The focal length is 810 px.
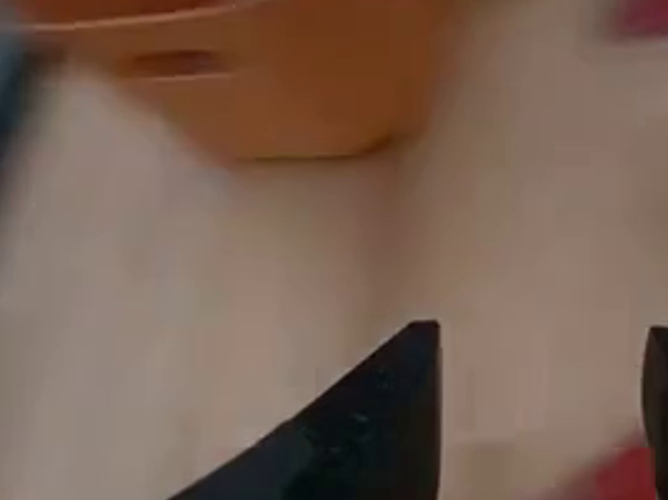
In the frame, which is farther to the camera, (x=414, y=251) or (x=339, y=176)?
(x=339, y=176)

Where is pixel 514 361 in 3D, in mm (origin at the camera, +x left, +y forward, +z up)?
(-71, 311, -44)

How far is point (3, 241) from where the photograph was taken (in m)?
0.494

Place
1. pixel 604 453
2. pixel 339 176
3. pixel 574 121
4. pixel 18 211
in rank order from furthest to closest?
pixel 18 211 > pixel 339 176 > pixel 574 121 > pixel 604 453

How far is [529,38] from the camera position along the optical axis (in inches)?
15.65

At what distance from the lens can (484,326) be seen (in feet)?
1.066

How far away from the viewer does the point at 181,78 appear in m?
0.365

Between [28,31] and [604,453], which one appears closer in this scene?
[604,453]

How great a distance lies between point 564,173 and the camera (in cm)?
34.6

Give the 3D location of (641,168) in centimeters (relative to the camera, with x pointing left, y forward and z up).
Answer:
(-13.1, 32.9, 3.5)

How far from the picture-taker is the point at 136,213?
455mm

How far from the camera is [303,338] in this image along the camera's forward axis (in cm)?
36.2

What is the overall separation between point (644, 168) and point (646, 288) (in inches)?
2.29

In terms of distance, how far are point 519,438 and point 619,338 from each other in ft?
0.175

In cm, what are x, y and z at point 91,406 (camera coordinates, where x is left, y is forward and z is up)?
(10.7, 39.6, -7.1)

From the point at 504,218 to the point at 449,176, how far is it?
3.9cm

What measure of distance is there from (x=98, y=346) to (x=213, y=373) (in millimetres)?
72

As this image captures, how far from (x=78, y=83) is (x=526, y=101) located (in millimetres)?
306

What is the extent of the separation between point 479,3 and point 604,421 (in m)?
0.243

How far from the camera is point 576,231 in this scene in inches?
12.91

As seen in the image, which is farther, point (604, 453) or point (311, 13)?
point (311, 13)

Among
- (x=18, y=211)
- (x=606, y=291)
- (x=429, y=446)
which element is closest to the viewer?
(x=429, y=446)

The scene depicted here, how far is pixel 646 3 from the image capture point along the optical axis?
0.364 meters
